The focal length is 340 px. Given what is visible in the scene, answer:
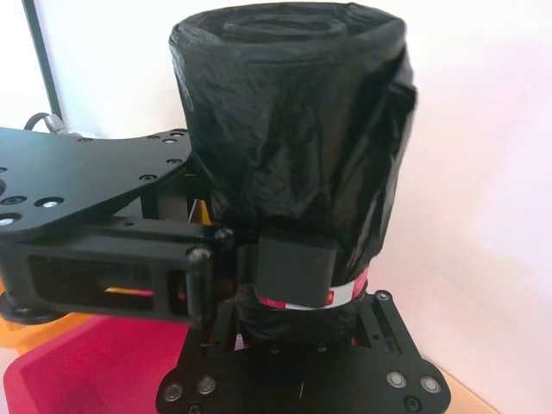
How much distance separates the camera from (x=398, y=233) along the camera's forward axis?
0.865ft

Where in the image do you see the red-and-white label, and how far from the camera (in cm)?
(345, 291), 10.4 cm

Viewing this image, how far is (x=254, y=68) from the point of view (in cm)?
6.6

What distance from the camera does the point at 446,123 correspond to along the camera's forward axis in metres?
0.206

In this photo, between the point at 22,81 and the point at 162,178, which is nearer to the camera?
the point at 162,178

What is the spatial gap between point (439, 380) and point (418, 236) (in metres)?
0.164

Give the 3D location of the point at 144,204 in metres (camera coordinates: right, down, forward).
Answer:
(-0.040, -0.001, 0.103)

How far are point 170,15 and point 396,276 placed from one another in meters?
0.340

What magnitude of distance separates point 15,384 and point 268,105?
281mm

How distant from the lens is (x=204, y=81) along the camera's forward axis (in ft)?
0.232

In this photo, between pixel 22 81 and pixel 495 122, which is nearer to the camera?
pixel 495 122

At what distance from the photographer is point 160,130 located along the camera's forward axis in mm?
463

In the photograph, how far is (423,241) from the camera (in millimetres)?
250

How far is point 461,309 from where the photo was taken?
9.78 inches

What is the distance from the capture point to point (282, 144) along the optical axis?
0.243ft

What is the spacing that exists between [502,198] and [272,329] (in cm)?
16.7

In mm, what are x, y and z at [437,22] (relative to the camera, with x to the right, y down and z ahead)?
(90, -104, 189)

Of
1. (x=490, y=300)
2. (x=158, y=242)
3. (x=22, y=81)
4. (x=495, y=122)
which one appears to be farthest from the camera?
(x=22, y=81)
